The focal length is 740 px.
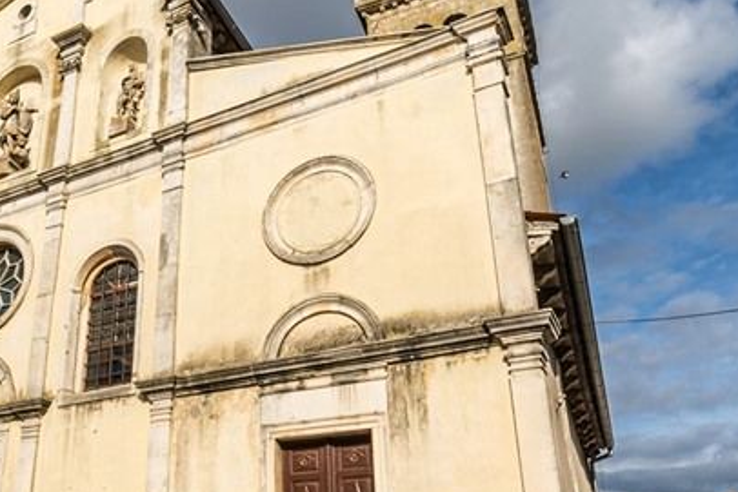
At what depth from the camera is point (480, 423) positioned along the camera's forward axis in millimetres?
7967

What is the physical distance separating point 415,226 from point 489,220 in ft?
2.87

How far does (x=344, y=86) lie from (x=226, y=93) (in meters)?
2.09

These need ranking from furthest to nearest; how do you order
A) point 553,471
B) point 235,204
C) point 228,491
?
1. point 235,204
2. point 228,491
3. point 553,471

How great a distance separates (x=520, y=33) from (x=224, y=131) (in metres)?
12.1

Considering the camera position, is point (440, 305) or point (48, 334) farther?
point (48, 334)

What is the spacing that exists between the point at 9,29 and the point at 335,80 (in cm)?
814

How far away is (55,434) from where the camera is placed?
9.98 m

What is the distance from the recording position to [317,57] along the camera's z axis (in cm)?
1099

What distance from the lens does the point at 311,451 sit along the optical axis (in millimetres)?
8744

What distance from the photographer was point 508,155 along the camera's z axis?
899 centimetres

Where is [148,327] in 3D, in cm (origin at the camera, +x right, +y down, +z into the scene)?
(-316, 116, 1017)

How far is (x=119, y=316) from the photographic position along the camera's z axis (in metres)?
10.8

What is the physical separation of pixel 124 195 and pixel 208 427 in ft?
14.3

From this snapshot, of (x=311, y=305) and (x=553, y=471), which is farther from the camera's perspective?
(x=311, y=305)

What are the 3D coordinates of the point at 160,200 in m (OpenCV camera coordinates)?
(-3.20, -0.71, 11.02)

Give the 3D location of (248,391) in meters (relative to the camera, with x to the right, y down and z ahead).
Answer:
(-1.53, 1.81, 9.08)

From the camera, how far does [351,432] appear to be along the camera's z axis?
8529 mm

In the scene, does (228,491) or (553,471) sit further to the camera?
(228,491)

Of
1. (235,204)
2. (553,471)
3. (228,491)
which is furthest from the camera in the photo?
(235,204)

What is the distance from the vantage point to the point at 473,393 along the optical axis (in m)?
8.10

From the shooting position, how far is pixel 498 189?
890cm

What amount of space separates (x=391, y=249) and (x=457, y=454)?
2553mm
